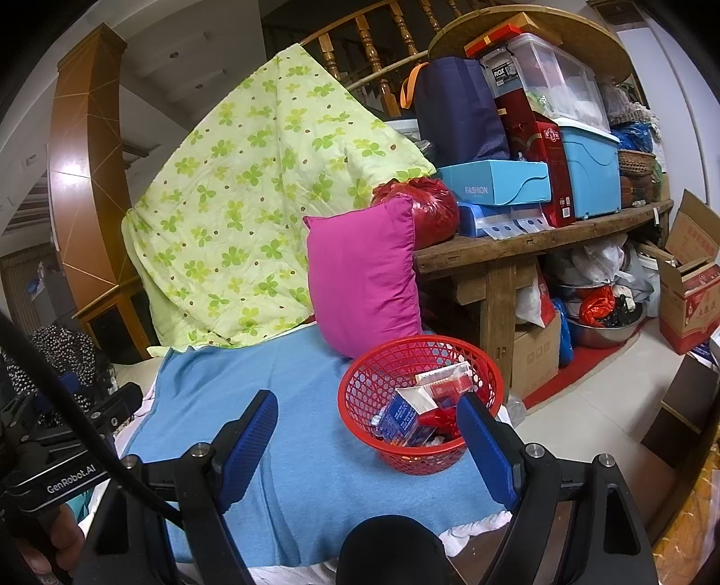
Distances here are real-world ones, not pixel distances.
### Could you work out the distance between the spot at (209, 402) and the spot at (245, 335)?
426mm

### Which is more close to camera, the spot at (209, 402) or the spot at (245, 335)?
the spot at (209, 402)

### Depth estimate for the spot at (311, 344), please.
874mm

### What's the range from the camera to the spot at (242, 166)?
1046mm

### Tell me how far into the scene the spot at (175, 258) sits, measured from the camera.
1065mm

